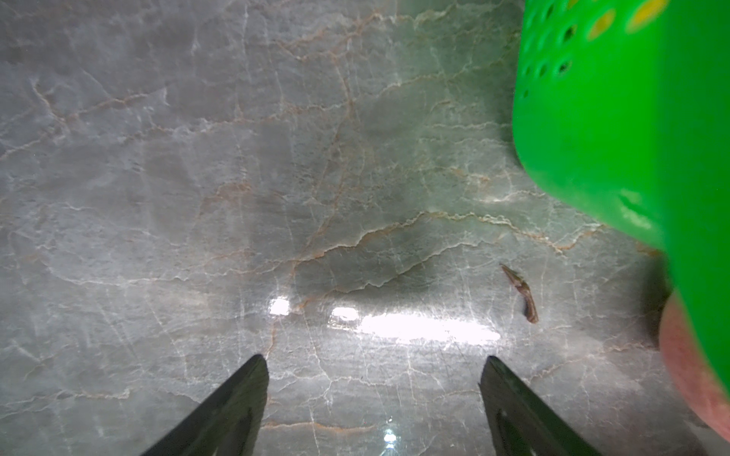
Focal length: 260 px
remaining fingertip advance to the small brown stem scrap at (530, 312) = 3.2cm.
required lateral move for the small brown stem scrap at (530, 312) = Right.
